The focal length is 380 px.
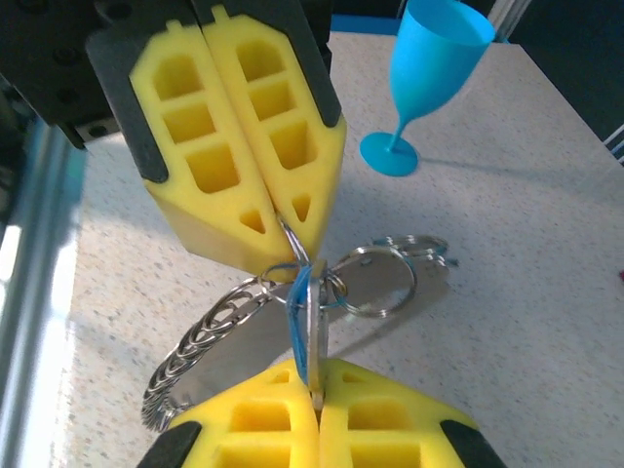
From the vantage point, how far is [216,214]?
8.5 centimetres

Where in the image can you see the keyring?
(199, 346)

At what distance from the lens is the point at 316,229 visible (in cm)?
9.1

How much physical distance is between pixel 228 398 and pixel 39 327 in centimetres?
29.8

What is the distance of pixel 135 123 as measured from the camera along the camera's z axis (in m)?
0.085

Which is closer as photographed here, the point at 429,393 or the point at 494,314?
the point at 429,393

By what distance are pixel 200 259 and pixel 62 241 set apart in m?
0.121

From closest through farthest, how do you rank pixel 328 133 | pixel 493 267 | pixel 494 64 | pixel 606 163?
pixel 328 133, pixel 493 267, pixel 606 163, pixel 494 64

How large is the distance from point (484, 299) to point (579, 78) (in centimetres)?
46.7

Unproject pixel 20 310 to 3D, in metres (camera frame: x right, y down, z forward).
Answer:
(-0.230, 0.057, 0.297)

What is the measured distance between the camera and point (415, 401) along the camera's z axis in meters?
0.069

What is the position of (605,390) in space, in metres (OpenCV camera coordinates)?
(0.268, 0.140, 0.347)

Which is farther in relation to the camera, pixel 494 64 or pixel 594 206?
pixel 494 64

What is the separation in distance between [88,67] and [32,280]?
27.8 cm

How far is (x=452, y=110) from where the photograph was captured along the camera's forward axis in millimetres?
550

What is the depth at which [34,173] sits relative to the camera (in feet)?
1.210

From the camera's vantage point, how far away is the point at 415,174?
0.461 metres

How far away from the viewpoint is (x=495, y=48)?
685 mm
